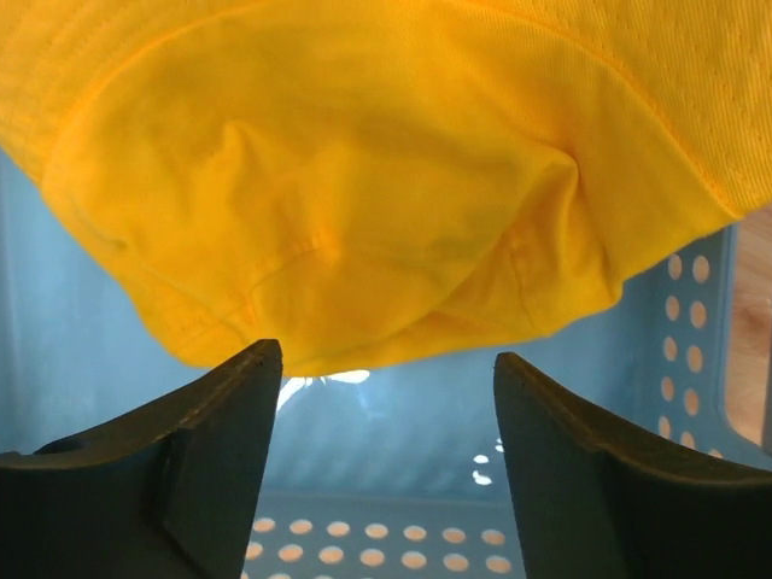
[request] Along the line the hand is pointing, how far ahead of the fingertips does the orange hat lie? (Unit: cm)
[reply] around 5.1 cm
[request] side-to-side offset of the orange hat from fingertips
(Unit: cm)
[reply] left 0.4 cm
